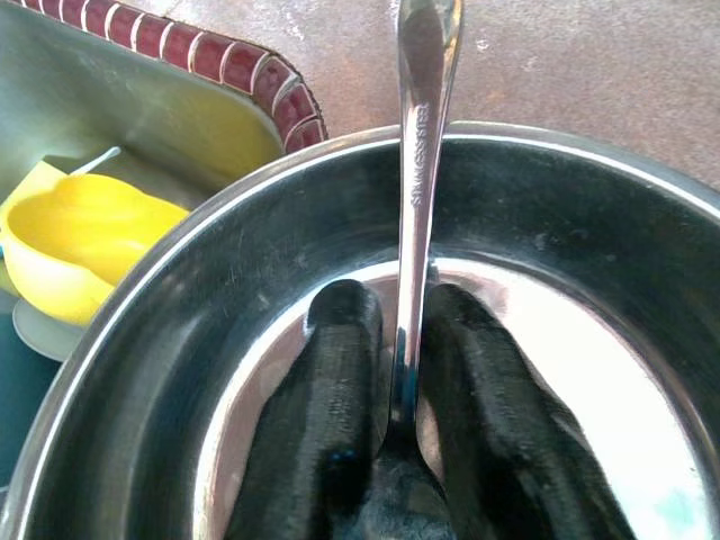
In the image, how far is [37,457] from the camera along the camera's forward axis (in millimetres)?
93

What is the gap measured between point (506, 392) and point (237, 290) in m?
0.09

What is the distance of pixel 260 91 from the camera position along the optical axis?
0.588ft

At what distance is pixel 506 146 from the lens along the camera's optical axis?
0.338ft

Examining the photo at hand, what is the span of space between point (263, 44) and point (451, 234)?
0.12 meters

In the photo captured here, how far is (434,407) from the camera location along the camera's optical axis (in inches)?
3.20

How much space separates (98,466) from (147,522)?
0.02 meters

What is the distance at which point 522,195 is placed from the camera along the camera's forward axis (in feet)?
0.37

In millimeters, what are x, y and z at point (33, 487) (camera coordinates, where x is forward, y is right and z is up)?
(93, -68, -45)

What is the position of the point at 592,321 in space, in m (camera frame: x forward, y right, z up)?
(0.122, 0.062, -0.015)

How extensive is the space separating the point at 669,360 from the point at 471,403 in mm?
77

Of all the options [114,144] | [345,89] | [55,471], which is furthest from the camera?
[114,144]

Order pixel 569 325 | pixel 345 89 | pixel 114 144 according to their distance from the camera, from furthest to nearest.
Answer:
pixel 114 144, pixel 345 89, pixel 569 325

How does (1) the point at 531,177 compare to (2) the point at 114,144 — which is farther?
(2) the point at 114,144

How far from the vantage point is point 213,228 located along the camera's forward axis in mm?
115

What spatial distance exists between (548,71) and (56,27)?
0.817ft

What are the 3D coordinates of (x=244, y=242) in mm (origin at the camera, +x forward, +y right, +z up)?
(122, -32, 7)

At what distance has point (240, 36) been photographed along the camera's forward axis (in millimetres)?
190

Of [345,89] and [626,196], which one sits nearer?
[626,196]

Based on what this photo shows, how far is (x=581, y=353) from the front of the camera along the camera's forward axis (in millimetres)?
121

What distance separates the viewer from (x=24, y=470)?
94 millimetres

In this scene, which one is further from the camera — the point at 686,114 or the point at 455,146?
the point at 686,114

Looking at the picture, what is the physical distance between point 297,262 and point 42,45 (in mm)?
248
